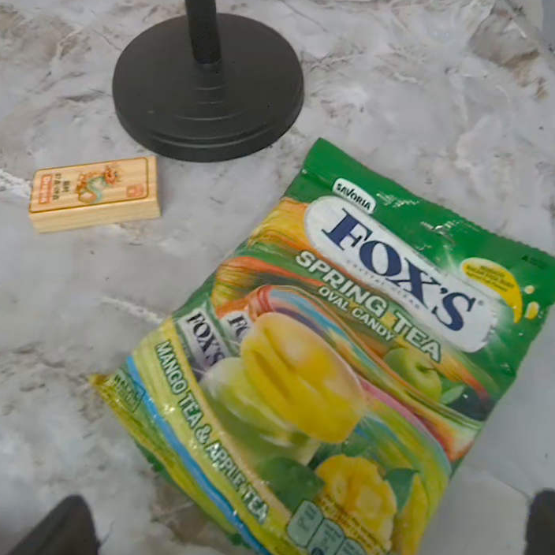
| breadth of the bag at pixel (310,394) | 5 inches |
